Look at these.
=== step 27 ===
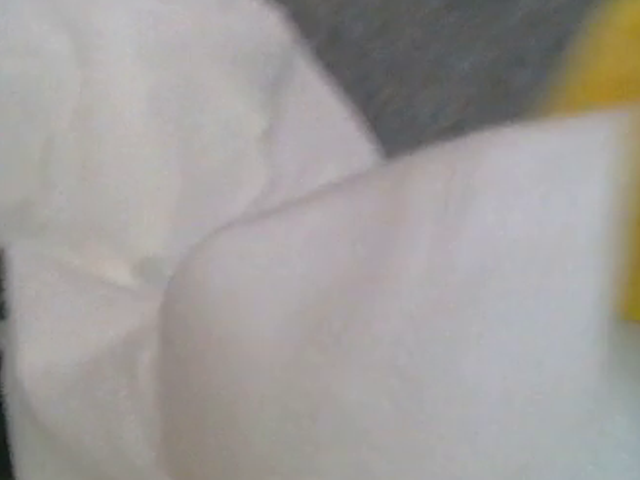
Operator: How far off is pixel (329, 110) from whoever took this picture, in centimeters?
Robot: 37.7 cm
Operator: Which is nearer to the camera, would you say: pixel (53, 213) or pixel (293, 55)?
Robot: pixel (53, 213)
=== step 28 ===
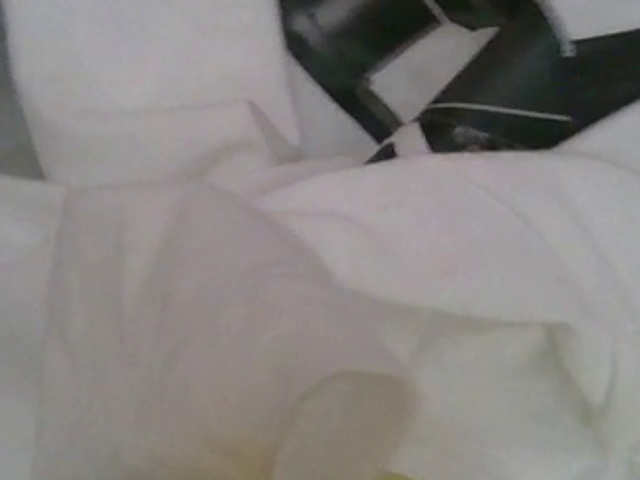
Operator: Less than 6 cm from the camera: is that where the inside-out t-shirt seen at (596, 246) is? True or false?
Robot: false
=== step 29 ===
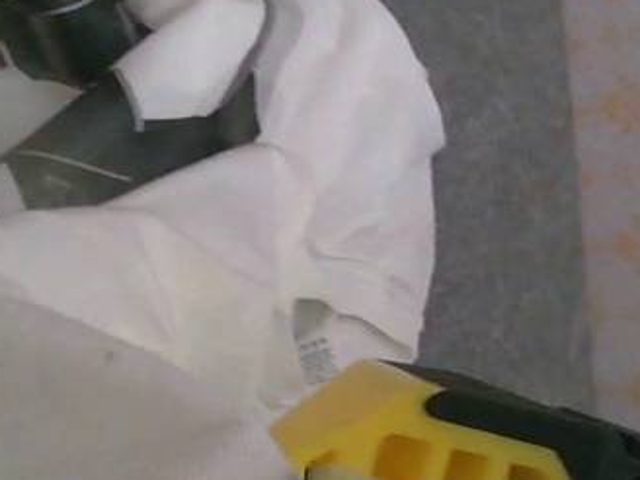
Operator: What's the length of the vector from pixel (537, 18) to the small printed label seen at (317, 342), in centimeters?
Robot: 46.5 cm
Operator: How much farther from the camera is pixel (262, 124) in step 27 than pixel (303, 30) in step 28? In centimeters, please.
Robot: 12.4 cm
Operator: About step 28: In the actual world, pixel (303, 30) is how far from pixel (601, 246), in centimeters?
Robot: 11.4 cm
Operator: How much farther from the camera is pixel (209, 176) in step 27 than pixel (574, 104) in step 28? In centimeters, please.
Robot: 15.1 cm
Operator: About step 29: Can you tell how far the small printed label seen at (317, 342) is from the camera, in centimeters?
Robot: 35.2 cm
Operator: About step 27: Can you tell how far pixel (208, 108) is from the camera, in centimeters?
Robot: 33.8 cm
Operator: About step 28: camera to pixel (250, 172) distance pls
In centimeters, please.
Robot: 19.7 cm
